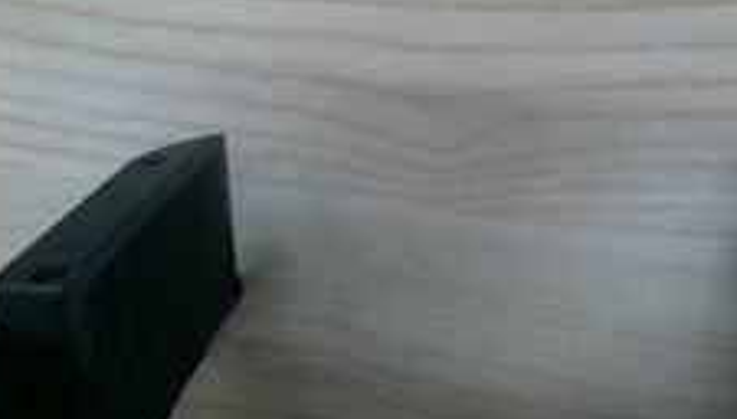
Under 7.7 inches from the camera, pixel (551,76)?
Yes.
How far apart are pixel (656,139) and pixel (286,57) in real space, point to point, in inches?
As the crow flies, pixel (656,139) to pixel (286,57) is 2.5 inches.
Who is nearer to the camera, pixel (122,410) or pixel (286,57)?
Between pixel (122,410) and pixel (286,57), the lens is nearest to pixel (122,410).
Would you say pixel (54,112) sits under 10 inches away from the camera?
Yes.
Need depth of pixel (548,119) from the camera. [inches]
The picture puts pixel (548,119) at a depth of 4.4 inches.
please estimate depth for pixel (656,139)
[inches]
Pixel (656,139) is at a depth of 4.3 inches.
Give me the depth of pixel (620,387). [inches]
The depth of pixel (620,387) is 3.8 inches.
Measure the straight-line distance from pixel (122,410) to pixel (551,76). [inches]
Pixel (551,76) lies at a distance from pixel (122,410) of about 3.2 inches.
